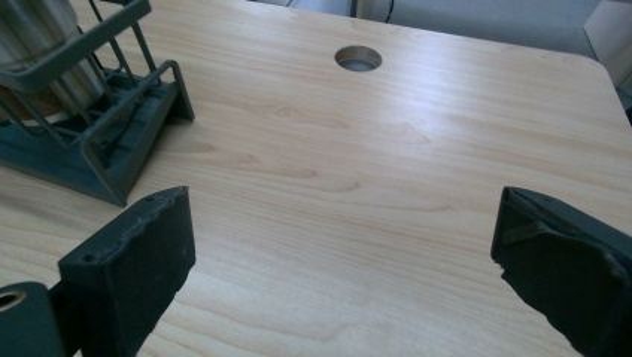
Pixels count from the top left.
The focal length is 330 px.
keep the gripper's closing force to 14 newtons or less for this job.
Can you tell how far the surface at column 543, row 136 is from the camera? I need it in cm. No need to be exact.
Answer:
Close to 27 cm.
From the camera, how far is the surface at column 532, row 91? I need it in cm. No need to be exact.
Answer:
Depth: 31 cm.
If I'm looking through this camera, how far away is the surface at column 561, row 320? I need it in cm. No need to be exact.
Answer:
That's 7 cm.
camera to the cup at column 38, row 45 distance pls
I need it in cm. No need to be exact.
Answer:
Estimated at 17 cm.
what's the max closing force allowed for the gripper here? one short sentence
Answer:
the gripper can close with at most 14 newtons.
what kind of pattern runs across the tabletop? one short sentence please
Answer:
it has a light brown wood grain pattern with wavy streaks.
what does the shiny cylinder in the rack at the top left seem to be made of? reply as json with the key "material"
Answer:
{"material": "metal"}
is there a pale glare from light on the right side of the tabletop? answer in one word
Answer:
yes
